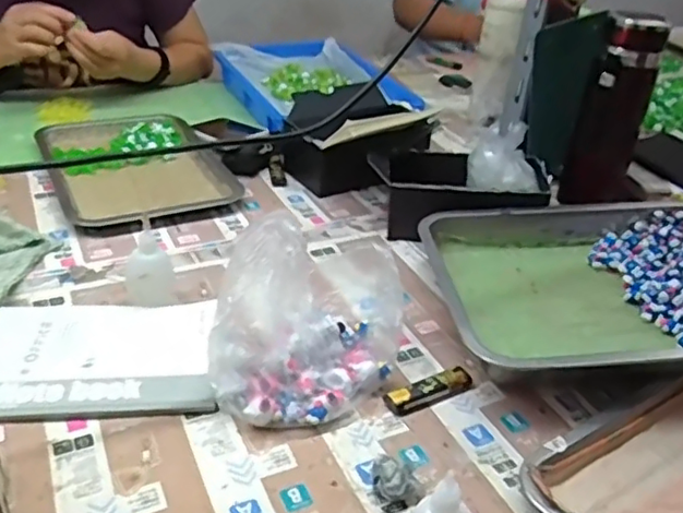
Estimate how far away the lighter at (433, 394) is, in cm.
55.9
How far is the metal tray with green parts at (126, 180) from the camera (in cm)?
88.0
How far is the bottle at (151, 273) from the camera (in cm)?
63.4
